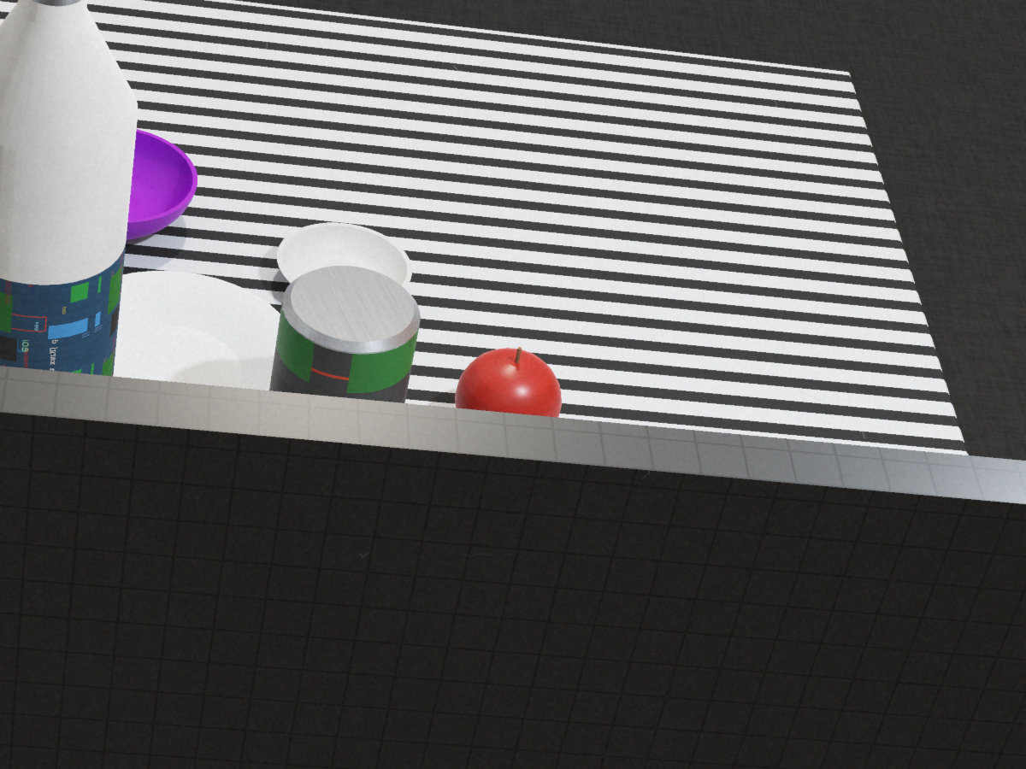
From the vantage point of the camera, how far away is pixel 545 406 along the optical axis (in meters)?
1.40

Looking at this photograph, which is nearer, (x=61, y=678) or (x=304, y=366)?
(x=61, y=678)

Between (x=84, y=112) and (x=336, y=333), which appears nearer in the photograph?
(x=84, y=112)

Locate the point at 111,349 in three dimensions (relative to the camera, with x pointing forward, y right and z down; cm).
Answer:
(129.0, -20.7, -1.8)

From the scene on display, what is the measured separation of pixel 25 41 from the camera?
116.6 cm

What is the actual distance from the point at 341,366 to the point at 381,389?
3.0 centimetres

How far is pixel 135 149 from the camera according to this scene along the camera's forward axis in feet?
5.13

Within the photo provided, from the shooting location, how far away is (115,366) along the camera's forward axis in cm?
142.2

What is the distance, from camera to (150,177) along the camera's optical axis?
5.116 feet

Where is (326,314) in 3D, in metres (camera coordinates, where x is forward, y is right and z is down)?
(1.319, -0.098, -0.037)

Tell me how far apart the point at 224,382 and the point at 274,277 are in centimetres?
11.3

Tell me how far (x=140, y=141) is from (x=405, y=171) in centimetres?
17.8

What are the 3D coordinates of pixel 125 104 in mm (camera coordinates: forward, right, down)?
(1201, -186, -134)

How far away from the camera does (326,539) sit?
0.72m

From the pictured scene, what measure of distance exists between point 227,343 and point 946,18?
2376 millimetres

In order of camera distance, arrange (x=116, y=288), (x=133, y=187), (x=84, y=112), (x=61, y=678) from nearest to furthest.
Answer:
1. (x=61, y=678)
2. (x=84, y=112)
3. (x=116, y=288)
4. (x=133, y=187)

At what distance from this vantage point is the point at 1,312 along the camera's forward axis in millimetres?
1234

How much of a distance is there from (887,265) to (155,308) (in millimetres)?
490

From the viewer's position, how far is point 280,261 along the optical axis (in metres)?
1.50

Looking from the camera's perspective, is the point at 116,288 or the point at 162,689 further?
the point at 116,288

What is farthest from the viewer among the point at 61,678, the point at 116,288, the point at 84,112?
the point at 116,288

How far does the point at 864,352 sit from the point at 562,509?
867mm

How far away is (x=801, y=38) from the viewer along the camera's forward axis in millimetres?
3516
